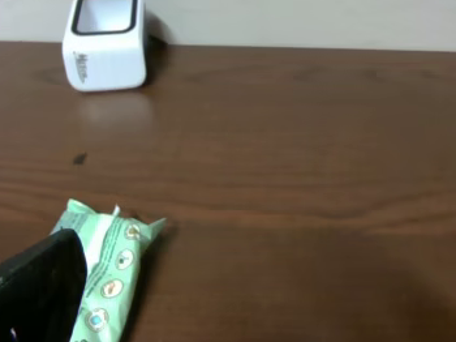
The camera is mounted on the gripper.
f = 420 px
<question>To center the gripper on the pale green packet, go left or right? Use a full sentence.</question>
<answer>With the gripper as reference, the pale green packet sits to the left.</answer>
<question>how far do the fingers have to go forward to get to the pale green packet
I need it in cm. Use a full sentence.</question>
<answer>Looking down the gripper's axis, the fingertips are behind the pale green packet by 13.4 cm.</answer>
